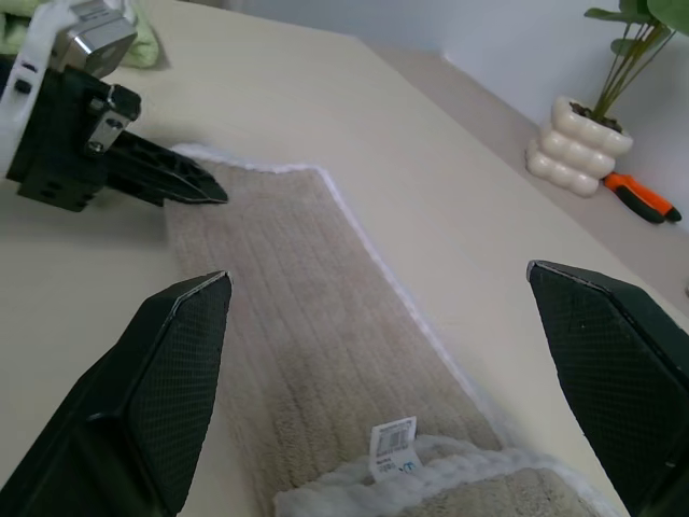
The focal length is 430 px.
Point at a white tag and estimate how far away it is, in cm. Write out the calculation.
Pixel: (393, 444)
Edge pixels: (390, 423), (396, 474)
Apparent span = sqrt((396 - 390)^2 + (474 - 423)^2) = 51 px
Physical span ≈ 2.1 cm
Distance from the camera = focal length * physical span / apparent span = 430 * 2.1 / 51 = 17.7 cm
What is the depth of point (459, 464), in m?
0.177
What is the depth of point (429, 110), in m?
0.559
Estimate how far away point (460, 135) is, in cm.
52.9
